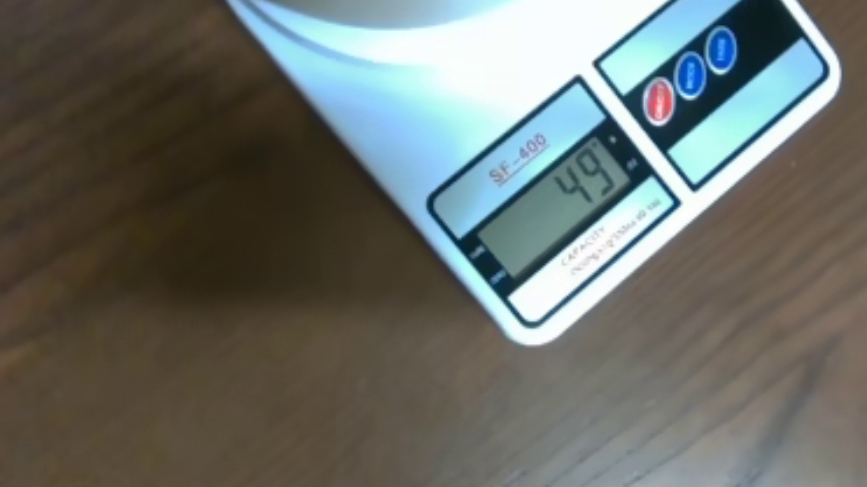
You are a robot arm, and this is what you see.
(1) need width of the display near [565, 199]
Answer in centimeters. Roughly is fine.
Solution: approx. 2cm
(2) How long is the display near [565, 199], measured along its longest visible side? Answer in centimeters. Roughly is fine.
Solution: approx. 5cm
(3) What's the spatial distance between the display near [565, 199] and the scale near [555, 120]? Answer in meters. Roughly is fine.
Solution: approx. 0.03m
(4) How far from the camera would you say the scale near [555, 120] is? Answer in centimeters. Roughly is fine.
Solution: approx. 25cm
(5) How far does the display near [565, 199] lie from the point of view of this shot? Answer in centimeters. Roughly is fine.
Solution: approx. 25cm
